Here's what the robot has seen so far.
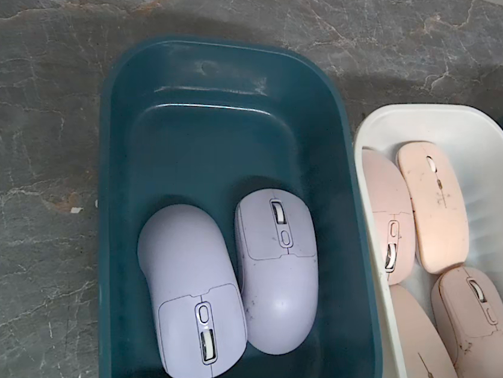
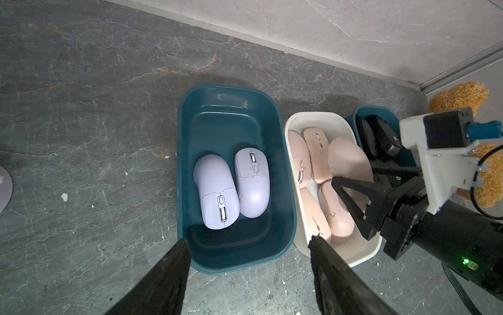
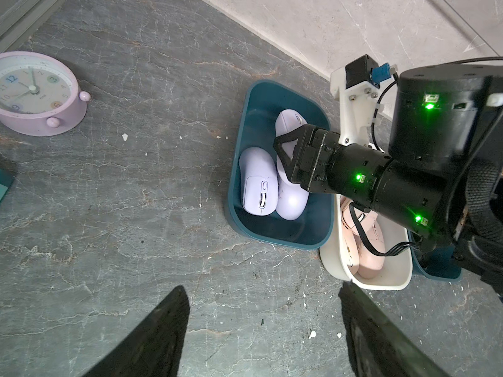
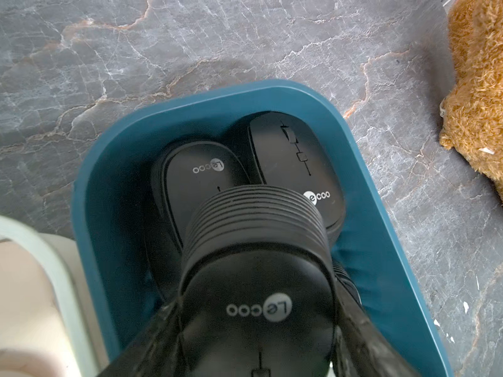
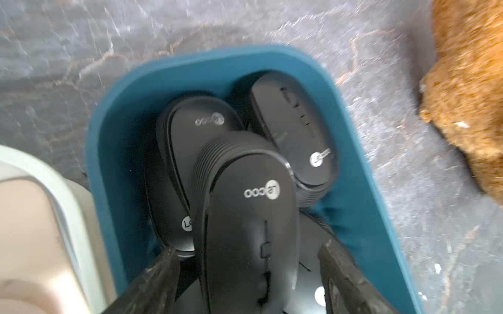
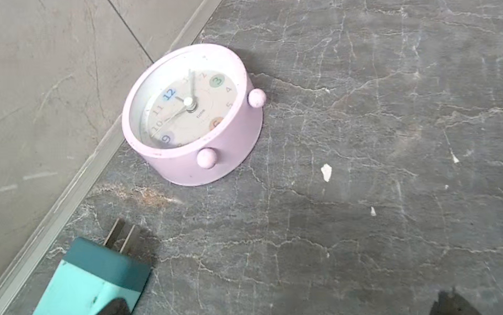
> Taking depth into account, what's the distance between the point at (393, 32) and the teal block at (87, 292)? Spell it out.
twenty-four centimetres
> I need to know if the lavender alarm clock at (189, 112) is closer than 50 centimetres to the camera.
yes
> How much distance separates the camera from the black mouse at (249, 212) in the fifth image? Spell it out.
nine centimetres
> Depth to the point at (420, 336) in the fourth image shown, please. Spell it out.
thirteen centimetres
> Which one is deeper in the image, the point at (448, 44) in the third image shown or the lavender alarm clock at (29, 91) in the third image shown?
the point at (448, 44) in the third image shown
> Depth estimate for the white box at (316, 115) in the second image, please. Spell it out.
thirty-four centimetres
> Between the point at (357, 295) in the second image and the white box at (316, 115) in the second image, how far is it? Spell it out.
thirty-two centimetres
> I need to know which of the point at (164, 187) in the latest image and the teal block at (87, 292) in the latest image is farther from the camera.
the point at (164, 187) in the latest image
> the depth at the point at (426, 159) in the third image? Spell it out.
fifteen centimetres
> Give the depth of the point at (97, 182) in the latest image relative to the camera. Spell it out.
twenty-six centimetres
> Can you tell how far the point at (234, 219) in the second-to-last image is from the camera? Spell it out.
nine centimetres
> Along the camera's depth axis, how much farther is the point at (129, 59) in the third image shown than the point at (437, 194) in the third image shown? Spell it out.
eighteen centimetres
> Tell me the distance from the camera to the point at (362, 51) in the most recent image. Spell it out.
twenty-four centimetres
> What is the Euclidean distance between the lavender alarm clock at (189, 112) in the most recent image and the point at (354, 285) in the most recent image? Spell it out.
fourteen centimetres
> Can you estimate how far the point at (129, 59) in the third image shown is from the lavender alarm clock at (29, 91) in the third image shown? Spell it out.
thirteen centimetres
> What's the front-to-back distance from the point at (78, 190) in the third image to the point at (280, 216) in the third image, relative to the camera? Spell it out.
eight centimetres
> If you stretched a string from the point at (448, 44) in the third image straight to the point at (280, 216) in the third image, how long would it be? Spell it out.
fifty-two centimetres
